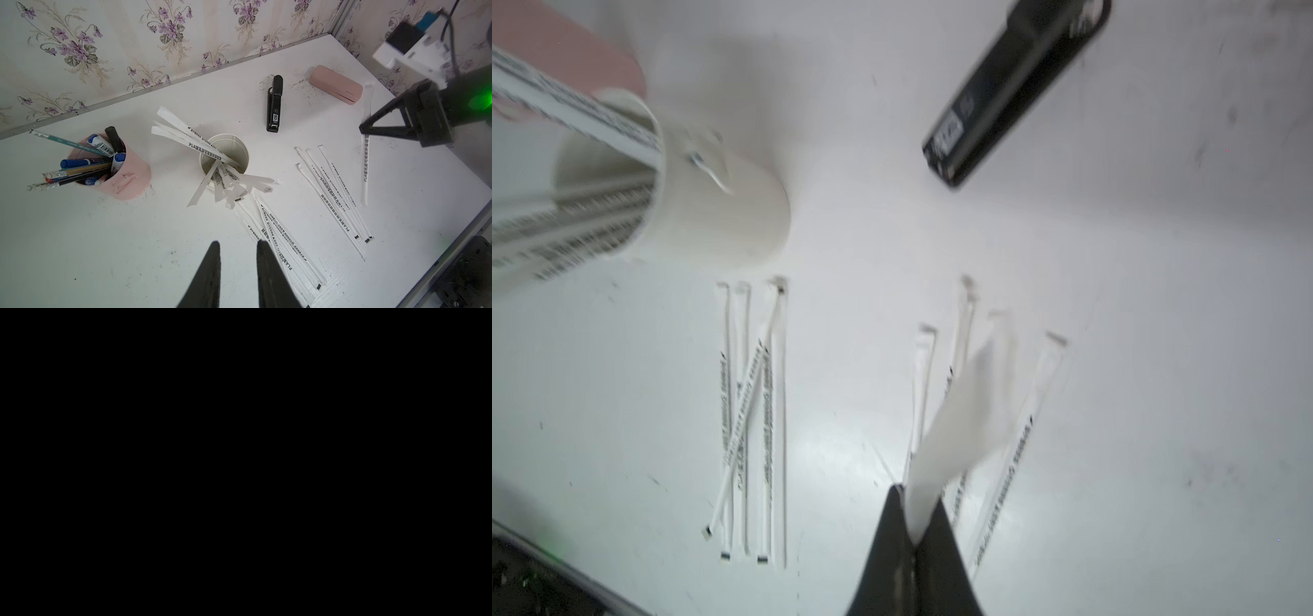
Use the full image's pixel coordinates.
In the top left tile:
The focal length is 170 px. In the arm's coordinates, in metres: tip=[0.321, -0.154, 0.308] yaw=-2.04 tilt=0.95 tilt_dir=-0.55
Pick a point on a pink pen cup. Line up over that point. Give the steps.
Pink pen cup: at (127, 176)
Where the gripper would land: (227, 247)
Error right in the picture ~ -0.183 m
Error up in the picture ~ 0.105 m
Picture right, in the arm's axes = (cos(yaw), sin(yaw)) = (cos(-2.04), sin(-2.04)) = (-0.452, -0.892)
Picture up, in the arm's axes = (-sin(yaw), cos(yaw)) = (0.892, -0.452)
Move = error right * picture right + error up * picture up = -0.183 * (-0.452, -0.892) + 0.105 * (0.892, -0.452) = (0.176, 0.116) m
New position = tip + move = (0.321, -0.154) + (0.176, 0.116) = (0.497, -0.038) m
Distance to move = sqrt(0.176**2 + 0.116**2) = 0.211 m
Lined up to begin with (within 0.02 m)? 0.211 >= 0.02, so no
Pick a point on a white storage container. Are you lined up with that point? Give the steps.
White storage container: at (229, 144)
Where the gripper would land: (227, 247)
Error right in the picture ~ -0.008 m
Error up in the picture ~ 0.177 m
Picture right, in the arm's axes = (cos(yaw), sin(yaw)) = (cos(-2.04), sin(-2.04)) = (-0.452, -0.892)
Picture up, in the arm's axes = (-sin(yaw), cos(yaw)) = (0.892, -0.452)
Move = error right * picture right + error up * picture up = -0.008 * (-0.452, -0.892) + 0.177 * (0.892, -0.452) = (0.162, -0.073) m
New position = tip + move = (0.321, -0.154) + (0.162, -0.073) = (0.483, -0.227) m
Distance to move = sqrt(0.162**2 + (-0.073)**2) = 0.178 m
Lined up (within 0.02 m)? 0.178 >= 0.02, so no
